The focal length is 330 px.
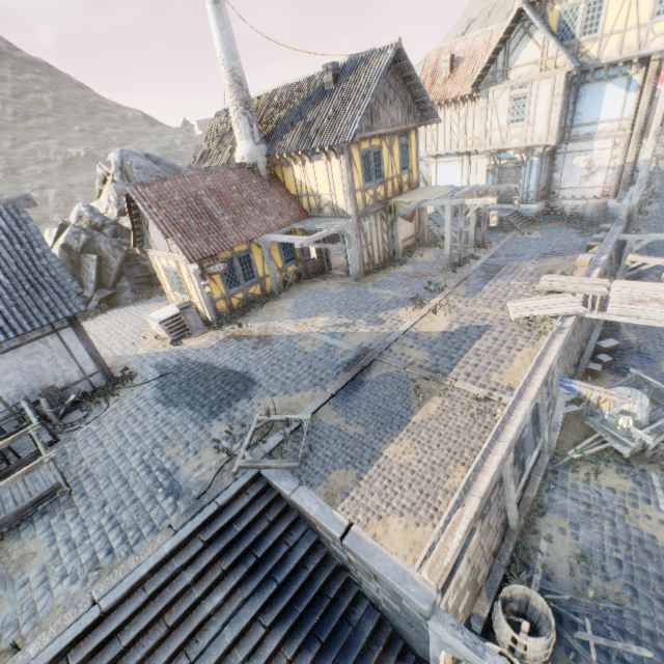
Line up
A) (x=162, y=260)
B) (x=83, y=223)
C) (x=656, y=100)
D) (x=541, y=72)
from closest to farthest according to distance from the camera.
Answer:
(x=162, y=260) < (x=541, y=72) < (x=83, y=223) < (x=656, y=100)

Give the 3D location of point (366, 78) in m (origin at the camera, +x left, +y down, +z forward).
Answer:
(-1.37, -10.03, 13.12)

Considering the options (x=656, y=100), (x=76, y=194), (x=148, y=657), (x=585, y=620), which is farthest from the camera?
(x=76, y=194)

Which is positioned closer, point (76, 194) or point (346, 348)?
point (346, 348)

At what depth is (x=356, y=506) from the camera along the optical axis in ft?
20.9

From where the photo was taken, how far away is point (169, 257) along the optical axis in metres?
13.9

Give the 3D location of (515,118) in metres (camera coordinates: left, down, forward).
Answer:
(-9.75, -11.35, 17.67)

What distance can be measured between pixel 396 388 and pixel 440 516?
3564mm

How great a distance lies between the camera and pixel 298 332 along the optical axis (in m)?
12.6

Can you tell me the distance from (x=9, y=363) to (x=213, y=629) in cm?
912

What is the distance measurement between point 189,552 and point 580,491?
32.6ft

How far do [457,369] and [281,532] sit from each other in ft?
19.7

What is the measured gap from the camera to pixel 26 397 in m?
9.72

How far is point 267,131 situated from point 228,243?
685 centimetres

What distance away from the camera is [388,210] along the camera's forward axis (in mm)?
16344

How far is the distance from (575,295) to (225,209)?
1395cm

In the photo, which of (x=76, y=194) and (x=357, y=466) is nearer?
(x=357, y=466)

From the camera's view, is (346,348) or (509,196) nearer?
(346,348)

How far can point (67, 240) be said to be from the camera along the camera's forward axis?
1791 cm

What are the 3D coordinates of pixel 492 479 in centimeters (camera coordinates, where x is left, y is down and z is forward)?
(-307, 283, 636)

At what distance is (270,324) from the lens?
1359 centimetres

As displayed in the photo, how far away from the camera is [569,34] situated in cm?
1524

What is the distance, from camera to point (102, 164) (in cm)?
1862
